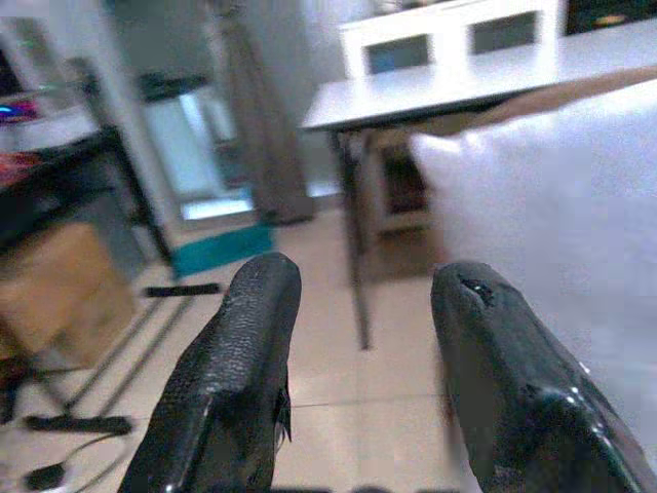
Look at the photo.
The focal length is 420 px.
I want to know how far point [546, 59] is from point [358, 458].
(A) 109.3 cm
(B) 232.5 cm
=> A
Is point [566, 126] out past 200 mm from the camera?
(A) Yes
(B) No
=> A
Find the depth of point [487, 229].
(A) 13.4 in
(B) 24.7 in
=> A
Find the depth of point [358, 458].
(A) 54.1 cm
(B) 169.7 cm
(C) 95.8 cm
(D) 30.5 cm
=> C
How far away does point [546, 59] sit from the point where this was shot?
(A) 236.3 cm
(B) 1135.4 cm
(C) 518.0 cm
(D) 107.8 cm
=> D
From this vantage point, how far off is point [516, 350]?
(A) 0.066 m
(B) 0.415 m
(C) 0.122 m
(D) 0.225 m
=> A
